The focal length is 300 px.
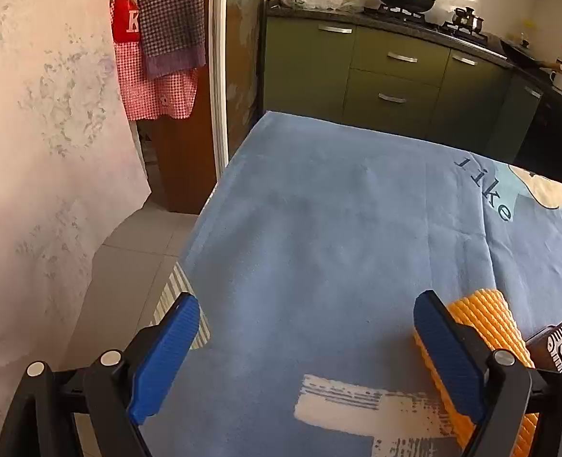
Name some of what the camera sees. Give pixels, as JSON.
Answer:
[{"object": "orange net", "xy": [493, 316]}, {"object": "pale wall", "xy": [18, 143]}]

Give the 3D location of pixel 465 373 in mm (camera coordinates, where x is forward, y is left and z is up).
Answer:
(68, -54, -44)

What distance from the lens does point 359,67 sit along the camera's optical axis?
1.174 meters

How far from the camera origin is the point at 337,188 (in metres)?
0.242

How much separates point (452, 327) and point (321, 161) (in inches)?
7.97

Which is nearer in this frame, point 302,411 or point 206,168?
point 302,411

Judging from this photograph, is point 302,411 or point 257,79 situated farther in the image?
point 257,79

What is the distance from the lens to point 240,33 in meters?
0.842

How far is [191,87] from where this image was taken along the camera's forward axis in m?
0.779

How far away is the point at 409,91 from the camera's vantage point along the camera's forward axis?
1213mm

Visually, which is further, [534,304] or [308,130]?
[308,130]

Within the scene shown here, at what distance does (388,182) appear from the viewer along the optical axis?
250mm

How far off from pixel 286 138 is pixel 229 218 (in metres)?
0.107

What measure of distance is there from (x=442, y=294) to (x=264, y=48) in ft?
4.515

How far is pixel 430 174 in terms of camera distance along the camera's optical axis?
10.12 inches

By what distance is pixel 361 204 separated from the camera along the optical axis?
232mm

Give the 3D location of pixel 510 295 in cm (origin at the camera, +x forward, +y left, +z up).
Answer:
(17.6, -17.7, -5.5)

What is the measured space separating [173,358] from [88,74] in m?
0.777
